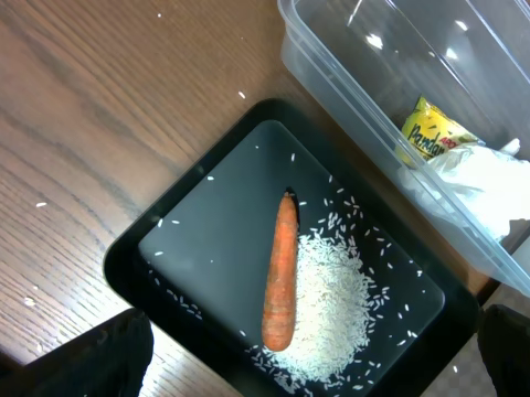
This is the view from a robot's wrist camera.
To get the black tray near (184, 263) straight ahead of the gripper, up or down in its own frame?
down
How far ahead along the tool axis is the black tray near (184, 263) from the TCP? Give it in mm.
171 millimeters
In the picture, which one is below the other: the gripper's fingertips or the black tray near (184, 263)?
the gripper's fingertips
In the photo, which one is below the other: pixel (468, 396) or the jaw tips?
pixel (468, 396)
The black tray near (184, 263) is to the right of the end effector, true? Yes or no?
no
